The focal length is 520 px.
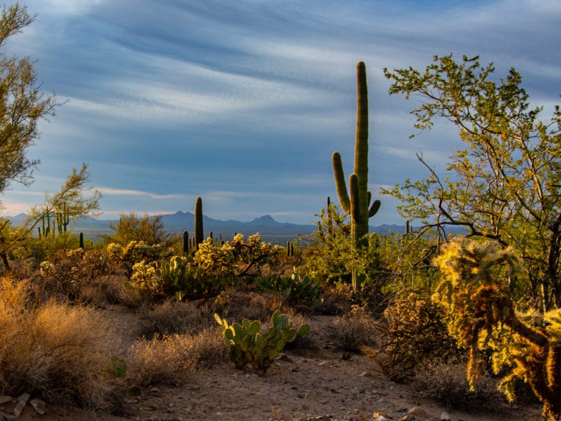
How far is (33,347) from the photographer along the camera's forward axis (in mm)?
4875

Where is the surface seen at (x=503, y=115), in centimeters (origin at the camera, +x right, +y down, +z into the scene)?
(317, -135, 734)

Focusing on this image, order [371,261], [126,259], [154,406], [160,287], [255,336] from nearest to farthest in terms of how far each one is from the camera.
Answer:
[154,406]
[255,336]
[371,261]
[160,287]
[126,259]

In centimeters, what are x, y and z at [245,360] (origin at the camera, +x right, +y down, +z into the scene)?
(-45, 195, 678)

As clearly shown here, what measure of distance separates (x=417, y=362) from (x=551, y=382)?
2.14 metres

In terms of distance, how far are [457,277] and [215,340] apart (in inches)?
159

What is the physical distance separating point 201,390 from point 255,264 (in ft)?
24.2

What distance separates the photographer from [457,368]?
6392 millimetres

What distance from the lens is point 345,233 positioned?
16.2m

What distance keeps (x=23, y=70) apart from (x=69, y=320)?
9.95 m

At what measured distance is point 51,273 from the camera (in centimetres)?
1191

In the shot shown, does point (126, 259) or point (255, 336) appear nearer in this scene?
point (255, 336)

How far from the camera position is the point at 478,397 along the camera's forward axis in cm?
610

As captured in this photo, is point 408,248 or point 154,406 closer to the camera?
point 154,406

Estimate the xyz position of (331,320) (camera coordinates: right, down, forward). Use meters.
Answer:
(1.04, 2.22, 10.47)

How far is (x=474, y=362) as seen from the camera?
505 cm

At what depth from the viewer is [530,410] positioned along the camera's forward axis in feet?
19.9

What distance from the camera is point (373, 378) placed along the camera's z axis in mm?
6877

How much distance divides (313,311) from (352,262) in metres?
2.91

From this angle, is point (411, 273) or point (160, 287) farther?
point (160, 287)

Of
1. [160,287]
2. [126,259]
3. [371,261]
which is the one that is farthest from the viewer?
[126,259]

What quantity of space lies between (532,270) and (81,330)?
5767mm

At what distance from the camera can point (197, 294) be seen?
36.2 ft
